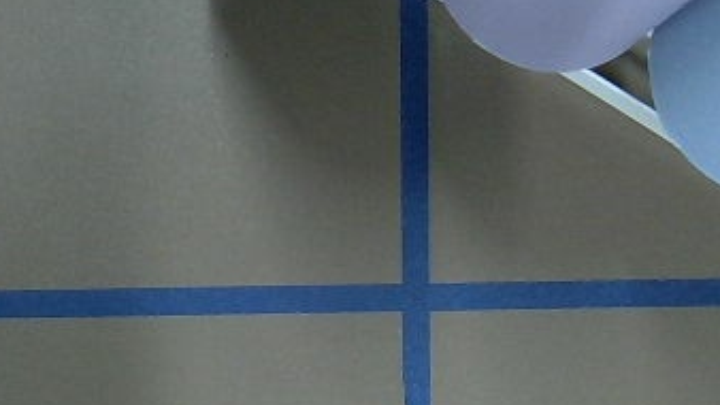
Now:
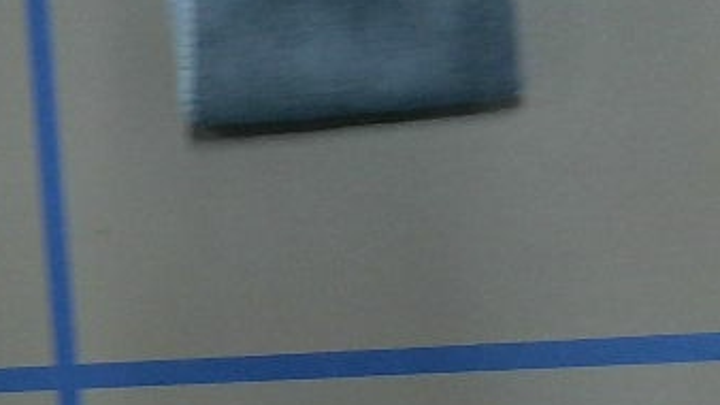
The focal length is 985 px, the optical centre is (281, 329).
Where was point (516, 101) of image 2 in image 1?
out of view
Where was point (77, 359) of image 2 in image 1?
out of view
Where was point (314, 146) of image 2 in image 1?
out of view
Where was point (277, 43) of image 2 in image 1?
out of view
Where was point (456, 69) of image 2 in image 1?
out of view
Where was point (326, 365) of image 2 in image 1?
out of view
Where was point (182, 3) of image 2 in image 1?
out of view
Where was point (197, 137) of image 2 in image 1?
out of view
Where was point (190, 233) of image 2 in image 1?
out of view
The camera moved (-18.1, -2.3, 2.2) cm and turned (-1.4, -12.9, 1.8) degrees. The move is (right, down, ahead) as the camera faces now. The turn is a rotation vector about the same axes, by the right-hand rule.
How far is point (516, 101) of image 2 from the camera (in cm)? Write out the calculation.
Match in image 1: out of view, so can't triangulate
Depth by eye ≈ 35.5 cm
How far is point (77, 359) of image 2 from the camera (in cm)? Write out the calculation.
Match in image 1: out of view, so can't triangulate
Depth by eye ≈ 39.4 cm
